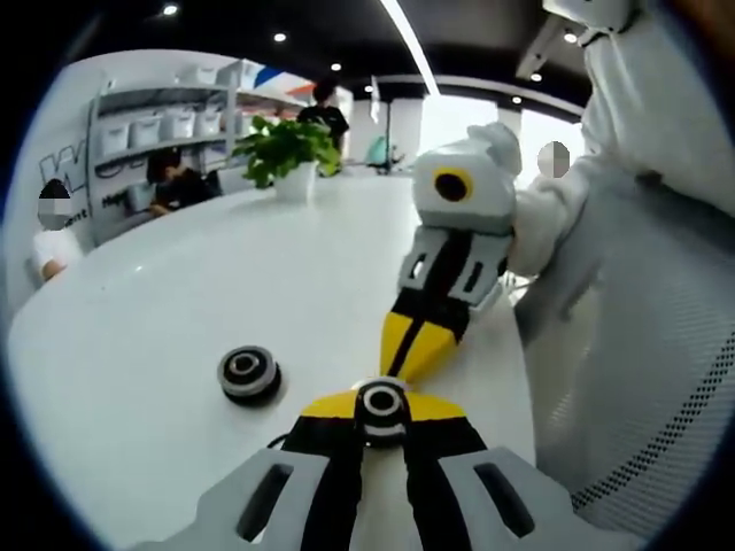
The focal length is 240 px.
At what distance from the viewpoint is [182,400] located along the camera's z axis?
4.50 inches

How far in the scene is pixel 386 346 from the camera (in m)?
0.153

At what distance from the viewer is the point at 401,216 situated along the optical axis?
1.873ft

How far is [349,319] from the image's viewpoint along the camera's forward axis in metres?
0.213

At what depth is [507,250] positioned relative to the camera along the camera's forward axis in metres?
0.158

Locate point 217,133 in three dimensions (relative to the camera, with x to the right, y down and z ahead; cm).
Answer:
(-148.8, -138.8, 162.2)

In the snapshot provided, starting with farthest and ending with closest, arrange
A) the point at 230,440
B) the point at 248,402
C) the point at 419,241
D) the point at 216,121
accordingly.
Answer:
1. the point at 216,121
2. the point at 419,241
3. the point at 248,402
4. the point at 230,440

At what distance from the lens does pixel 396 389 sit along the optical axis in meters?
0.125

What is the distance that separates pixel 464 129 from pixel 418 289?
521.6 cm

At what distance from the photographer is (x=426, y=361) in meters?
0.137

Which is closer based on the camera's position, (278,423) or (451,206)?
(278,423)

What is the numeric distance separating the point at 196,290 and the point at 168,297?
0.044 meters

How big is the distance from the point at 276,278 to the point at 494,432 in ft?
0.876

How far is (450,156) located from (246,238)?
401mm

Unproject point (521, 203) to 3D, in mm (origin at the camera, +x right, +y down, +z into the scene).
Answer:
(142, -75, 198)

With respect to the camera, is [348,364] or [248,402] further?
[348,364]

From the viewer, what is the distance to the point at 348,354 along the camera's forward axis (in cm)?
17.5

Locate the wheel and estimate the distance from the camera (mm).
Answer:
(381, 411), 110 mm
